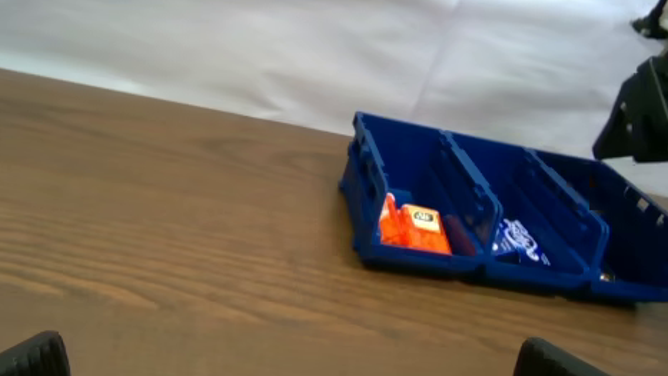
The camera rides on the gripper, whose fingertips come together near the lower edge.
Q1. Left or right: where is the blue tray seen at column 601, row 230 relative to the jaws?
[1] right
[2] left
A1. 1

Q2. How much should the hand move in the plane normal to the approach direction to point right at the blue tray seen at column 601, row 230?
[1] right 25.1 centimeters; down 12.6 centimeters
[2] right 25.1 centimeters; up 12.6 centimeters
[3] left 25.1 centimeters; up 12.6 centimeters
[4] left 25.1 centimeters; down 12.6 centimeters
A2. 1

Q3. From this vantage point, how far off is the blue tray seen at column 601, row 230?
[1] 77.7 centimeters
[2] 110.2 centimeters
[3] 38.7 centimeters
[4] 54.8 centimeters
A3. 3

